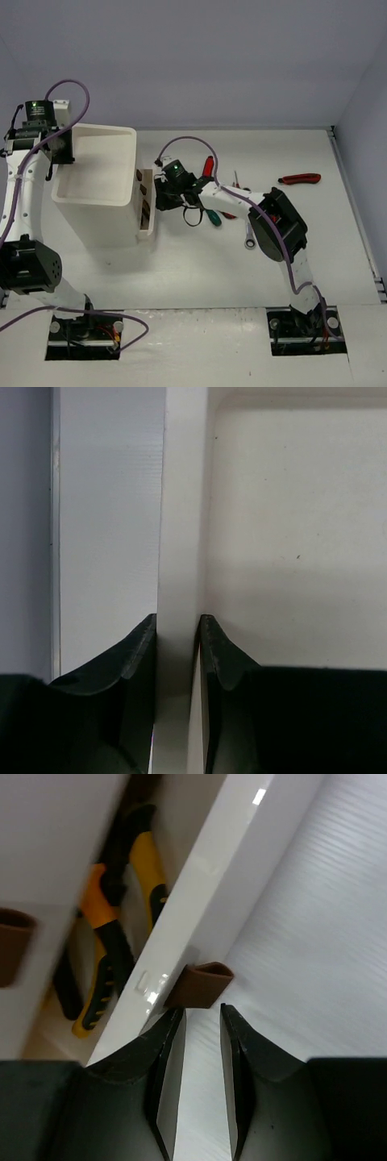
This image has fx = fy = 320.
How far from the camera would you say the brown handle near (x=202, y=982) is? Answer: 12.9 centimetres
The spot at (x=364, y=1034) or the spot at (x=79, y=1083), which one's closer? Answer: the spot at (x=79, y=1083)
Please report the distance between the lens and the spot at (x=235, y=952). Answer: 17.8 centimetres
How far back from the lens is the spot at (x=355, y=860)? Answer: 15.0 centimetres
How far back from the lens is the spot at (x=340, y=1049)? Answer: 16.6 centimetres
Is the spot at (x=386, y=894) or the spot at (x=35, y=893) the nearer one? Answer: the spot at (x=35, y=893)
